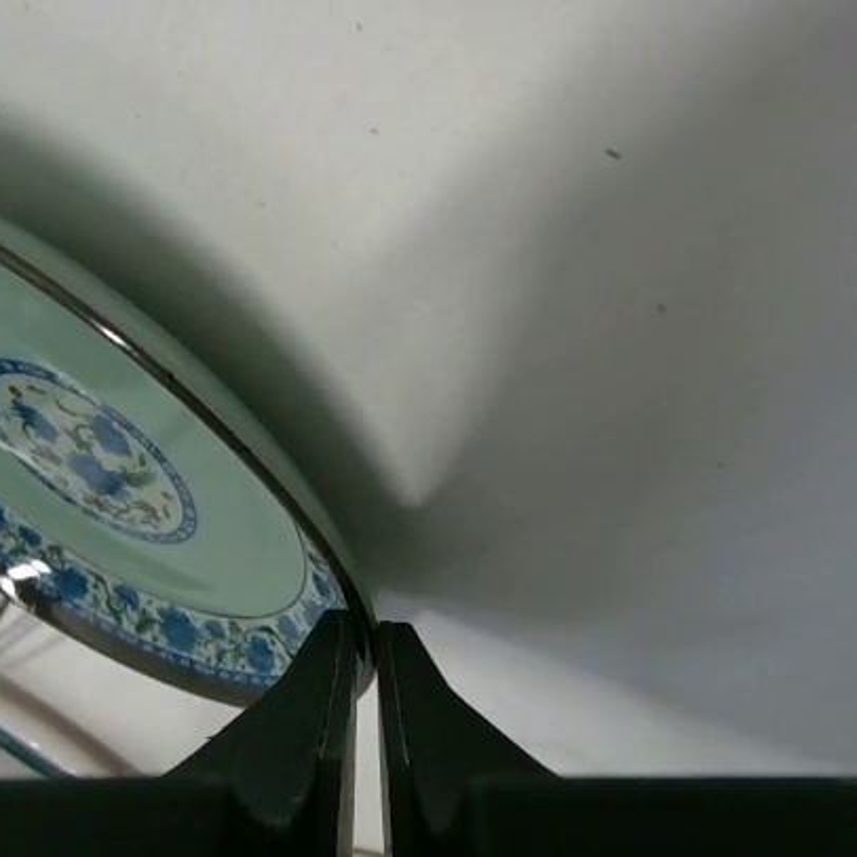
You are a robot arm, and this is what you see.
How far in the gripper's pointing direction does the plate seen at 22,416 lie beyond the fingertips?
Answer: 1.7 inches.
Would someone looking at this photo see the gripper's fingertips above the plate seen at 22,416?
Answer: No.
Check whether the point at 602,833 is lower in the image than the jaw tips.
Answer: Yes.
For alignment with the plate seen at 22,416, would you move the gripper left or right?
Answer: Left.
